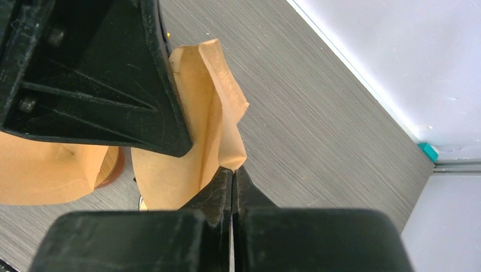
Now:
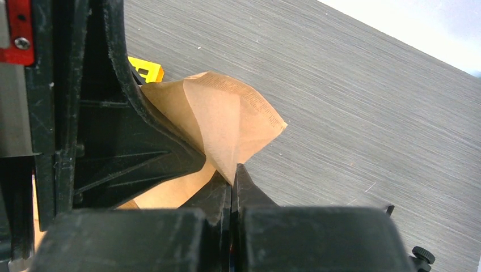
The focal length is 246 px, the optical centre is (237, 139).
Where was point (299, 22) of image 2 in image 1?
[297, 46]
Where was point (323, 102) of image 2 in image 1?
[296, 119]
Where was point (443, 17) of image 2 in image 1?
[404, 86]
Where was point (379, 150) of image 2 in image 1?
[328, 174]
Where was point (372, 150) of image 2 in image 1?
[323, 172]
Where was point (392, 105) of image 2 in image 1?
[349, 141]
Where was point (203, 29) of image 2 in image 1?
[216, 19]
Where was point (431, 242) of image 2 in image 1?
hidden
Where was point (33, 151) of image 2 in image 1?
moved
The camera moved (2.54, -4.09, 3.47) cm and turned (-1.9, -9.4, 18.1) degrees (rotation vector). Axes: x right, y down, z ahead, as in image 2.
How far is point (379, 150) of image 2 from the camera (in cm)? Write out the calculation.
Match in image 1: (328, 174)
Lens distortion: small
Without the rotation = (328, 174) rotated by (1.9, 9.4, -18.1) degrees = (382, 129)
Disparity in y = 129 − 150 = -21 px
Pixels from centre = 129 − 139 = -10 px
Depth = (focal length × move down − pixels from centre × move ahead) / disparity = (246 × (-4.09) − (-10) × 3.47) / (-21) = (-1006.14 − (-34.7)) / (-21) = -971.44 / (-21) = 46.3 cm
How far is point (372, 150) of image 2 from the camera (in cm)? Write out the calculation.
Match in image 1: (323, 172)
Lens distortion: small
Without the rotation = (323, 172) rotated by (1.9, 9.4, -18.1) degrees = (376, 129)
Disparity in y = 129 − 150 = -21 px
Pixels from centre = 129 − 139 = -10 px
Depth = (focal length × move down − pixels from centre × move ahead) / disparity = (246 × (-4.09) − (-10) × 3.47) / (-21) = (-1006.14 − (-34.7)) / (-21) = -971.44 / (-21) = 46.3 cm
